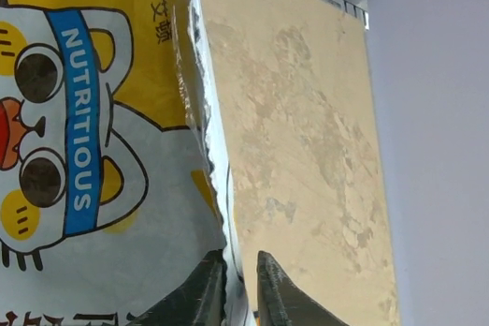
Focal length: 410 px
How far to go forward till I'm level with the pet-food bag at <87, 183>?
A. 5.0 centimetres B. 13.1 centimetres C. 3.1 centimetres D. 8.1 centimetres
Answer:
A
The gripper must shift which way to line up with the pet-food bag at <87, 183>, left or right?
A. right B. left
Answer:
B
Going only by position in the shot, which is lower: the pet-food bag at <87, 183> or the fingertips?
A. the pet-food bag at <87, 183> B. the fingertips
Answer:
B
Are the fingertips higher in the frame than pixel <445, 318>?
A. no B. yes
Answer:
B
